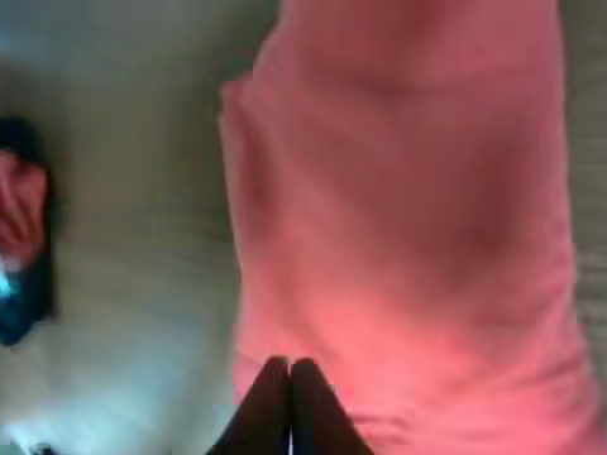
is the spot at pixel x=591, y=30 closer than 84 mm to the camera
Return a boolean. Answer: false
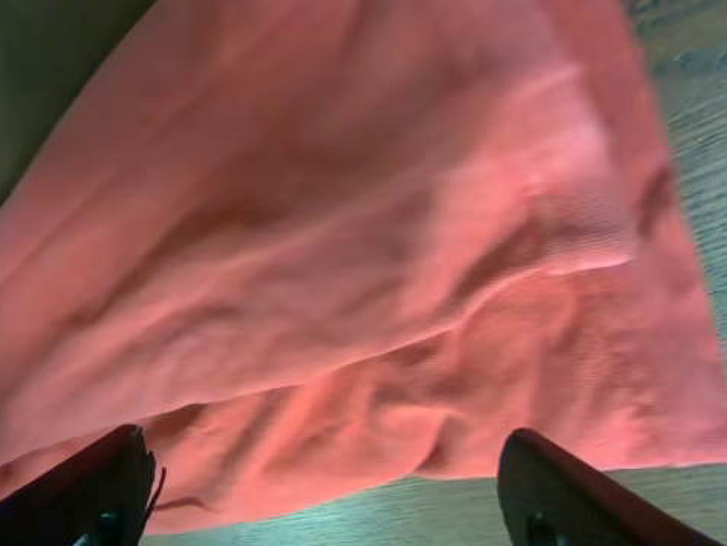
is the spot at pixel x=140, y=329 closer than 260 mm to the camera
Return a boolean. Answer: true
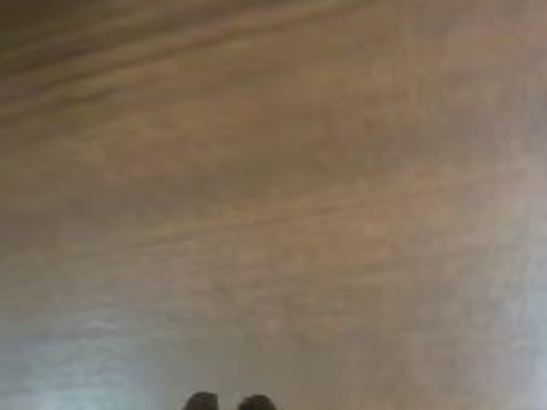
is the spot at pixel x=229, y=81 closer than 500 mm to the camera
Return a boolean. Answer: true
